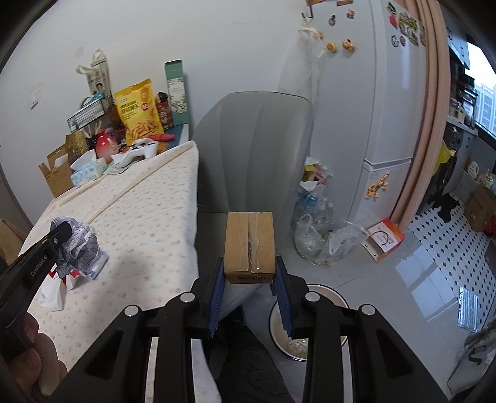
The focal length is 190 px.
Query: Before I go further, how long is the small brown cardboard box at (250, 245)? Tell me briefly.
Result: 0.048 meters, roughly.
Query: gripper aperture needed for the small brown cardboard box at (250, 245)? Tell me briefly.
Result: Roughly 0.031 meters.
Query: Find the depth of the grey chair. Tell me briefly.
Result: Approximately 0.572 meters.
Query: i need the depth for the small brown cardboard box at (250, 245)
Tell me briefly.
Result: The small brown cardboard box at (250, 245) sits about 0.118 meters away.
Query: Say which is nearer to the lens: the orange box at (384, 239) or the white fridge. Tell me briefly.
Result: It's the white fridge.
